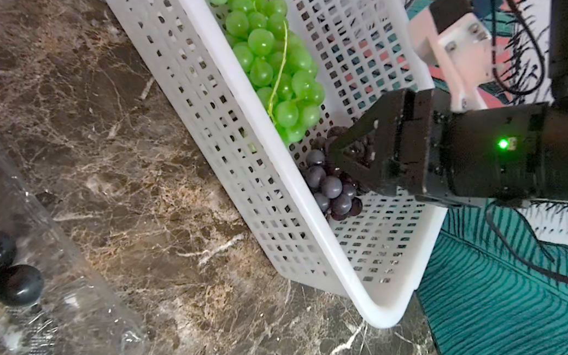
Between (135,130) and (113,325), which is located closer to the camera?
(113,325)

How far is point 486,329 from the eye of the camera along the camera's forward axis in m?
0.505

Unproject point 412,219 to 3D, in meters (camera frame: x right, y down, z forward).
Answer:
(0.119, 0.037, 0.331)

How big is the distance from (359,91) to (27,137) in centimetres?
31.0

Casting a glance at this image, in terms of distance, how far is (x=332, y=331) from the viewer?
346mm

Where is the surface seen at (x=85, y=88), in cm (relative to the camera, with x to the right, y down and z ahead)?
(-12.5, -5.0, 25.2)

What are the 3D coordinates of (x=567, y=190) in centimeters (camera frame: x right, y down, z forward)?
(15.0, 0.7, 18.5)

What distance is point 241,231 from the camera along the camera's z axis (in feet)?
1.002

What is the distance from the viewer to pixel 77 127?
242 millimetres

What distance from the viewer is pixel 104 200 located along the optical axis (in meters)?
0.239

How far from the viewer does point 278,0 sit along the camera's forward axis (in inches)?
13.05

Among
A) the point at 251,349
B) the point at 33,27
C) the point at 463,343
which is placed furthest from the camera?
the point at 463,343

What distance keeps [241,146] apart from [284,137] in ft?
0.224

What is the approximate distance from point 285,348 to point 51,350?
0.561ft

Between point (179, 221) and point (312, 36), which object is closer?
point (179, 221)

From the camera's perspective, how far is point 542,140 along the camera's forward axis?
0.617 ft

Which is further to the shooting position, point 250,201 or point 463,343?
point 463,343

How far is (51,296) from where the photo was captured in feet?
0.671

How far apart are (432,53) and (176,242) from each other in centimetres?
22.6

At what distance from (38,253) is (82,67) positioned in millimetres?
115

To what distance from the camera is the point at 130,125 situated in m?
0.266

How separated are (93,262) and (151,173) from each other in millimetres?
69

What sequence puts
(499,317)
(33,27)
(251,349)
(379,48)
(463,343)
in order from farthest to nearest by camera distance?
(463,343) → (499,317) → (379,48) → (251,349) → (33,27)
